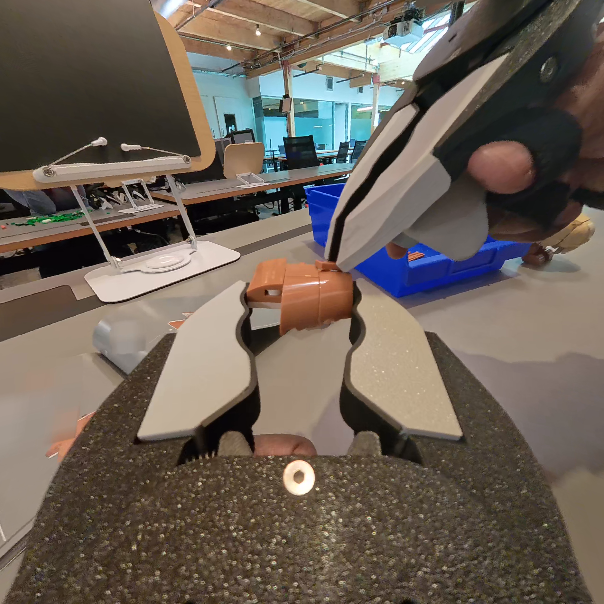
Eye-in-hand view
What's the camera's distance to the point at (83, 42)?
362 mm

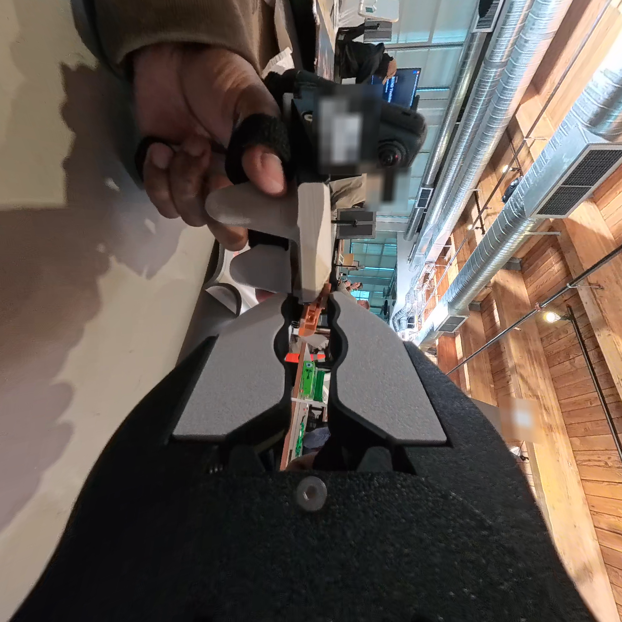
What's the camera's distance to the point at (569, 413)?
2856 mm

